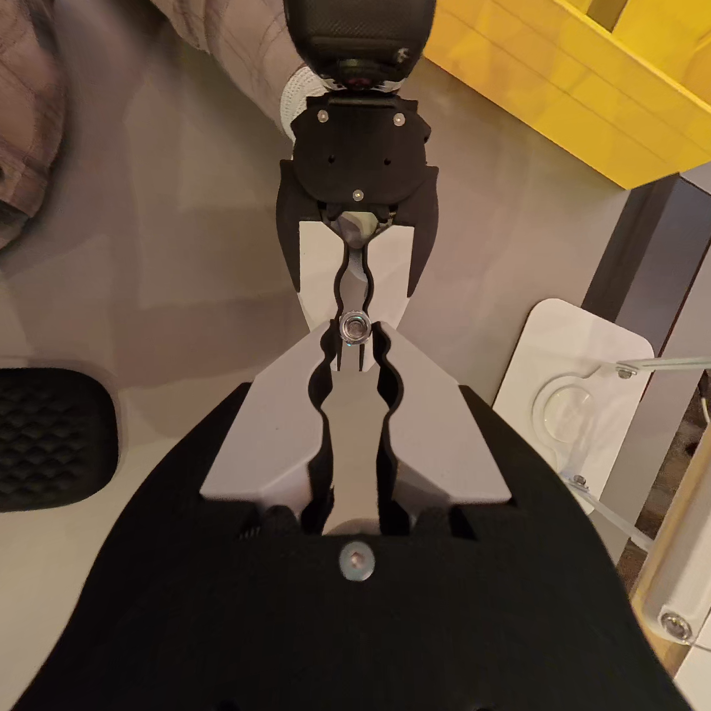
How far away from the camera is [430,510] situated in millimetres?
60

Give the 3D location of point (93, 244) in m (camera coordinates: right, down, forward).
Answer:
(-0.240, -0.102, 0.273)

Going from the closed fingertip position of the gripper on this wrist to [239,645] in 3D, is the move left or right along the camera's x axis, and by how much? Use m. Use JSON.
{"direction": "left", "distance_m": 0.016}

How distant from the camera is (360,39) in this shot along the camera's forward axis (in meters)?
0.09

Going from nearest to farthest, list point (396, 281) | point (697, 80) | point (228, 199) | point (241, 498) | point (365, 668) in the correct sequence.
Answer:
point (365, 668) < point (241, 498) < point (396, 281) < point (228, 199) < point (697, 80)

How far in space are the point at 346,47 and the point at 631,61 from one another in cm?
26.7

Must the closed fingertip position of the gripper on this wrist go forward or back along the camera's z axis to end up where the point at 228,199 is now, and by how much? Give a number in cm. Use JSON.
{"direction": "forward", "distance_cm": 13.2}

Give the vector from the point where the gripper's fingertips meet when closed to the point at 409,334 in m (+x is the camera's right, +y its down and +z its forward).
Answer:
(0.057, -0.008, 0.163)

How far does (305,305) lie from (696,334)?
0.47m

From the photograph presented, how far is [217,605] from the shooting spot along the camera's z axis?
0.145 ft

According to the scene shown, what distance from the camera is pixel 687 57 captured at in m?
0.33

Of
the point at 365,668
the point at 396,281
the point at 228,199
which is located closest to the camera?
the point at 365,668

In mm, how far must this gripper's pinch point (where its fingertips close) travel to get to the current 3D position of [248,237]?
199

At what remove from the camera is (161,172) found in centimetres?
27.6

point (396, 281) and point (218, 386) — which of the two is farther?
point (218, 386)

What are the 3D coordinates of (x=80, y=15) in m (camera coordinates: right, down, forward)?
(-0.239, -0.295, 0.259)

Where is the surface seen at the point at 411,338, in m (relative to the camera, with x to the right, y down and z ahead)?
(0.059, -0.018, 0.316)

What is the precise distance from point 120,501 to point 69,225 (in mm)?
263

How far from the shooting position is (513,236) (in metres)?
0.32

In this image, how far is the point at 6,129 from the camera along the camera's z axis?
0.20 meters

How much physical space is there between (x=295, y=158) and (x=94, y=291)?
243 millimetres

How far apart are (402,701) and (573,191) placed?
43.1 centimetres

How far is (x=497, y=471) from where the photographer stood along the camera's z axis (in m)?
0.07

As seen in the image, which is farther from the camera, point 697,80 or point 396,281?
point 697,80

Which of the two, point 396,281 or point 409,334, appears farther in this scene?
point 409,334

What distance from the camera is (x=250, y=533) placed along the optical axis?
61 millimetres

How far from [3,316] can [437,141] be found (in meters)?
0.44
